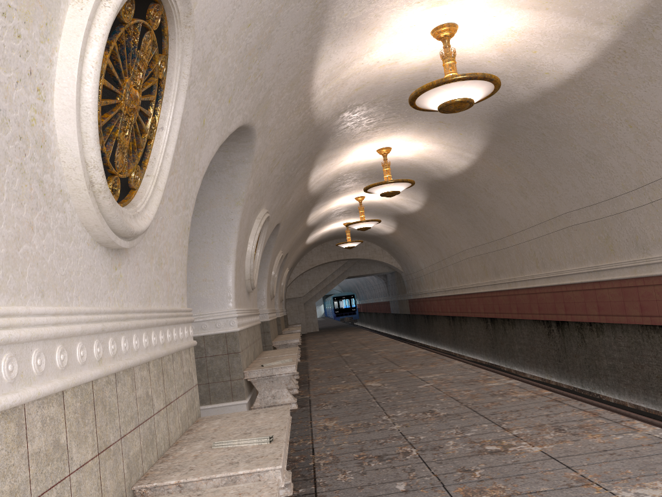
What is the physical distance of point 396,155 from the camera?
1178 cm

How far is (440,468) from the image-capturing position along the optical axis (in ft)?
12.1

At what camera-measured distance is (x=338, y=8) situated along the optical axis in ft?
16.1

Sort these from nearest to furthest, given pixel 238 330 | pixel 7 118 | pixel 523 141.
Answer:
pixel 7 118, pixel 238 330, pixel 523 141

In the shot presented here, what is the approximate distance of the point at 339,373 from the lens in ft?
31.1

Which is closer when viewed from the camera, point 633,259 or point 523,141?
point 633,259

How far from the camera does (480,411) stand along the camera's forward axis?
525cm

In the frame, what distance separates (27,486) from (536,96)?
7.75 m

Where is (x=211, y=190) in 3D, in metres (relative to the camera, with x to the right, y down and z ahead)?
(-1.31, -0.63, 6.26)

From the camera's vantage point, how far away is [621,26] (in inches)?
229

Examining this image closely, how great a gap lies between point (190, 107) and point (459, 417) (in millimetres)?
3510

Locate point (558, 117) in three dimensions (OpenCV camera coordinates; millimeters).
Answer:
(3171, -1827, 8000)

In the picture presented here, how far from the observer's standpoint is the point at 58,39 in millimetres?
1769

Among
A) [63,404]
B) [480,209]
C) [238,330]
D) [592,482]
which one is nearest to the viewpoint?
[63,404]

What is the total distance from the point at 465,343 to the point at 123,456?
54.5 ft

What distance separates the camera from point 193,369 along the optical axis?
383 centimetres

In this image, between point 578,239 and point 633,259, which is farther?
point 578,239

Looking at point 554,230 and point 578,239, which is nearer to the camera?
point 578,239

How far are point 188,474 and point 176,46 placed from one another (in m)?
1.91

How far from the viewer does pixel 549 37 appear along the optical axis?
6.43 meters

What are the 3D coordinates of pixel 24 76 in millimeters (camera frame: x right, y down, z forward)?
(-863, -486, 1616)

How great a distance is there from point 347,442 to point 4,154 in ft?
12.5

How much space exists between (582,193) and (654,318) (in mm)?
2167
